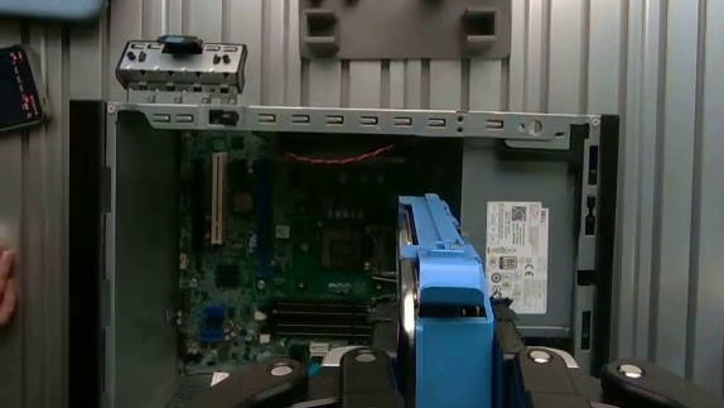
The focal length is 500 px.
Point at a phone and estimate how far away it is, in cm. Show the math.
Pixel: (23, 102)
Opposite edges: (23, 46), (23, 126)
Apparent size = 126 − 46 = 80 px
Real size ≈ 7.8 cm
Distance from the camera = focal length × real size / apparent size = 500 × 7.8 / 80 = 48.8 cm
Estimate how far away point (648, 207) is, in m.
0.50
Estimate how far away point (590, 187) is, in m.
0.33
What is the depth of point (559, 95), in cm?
49.6
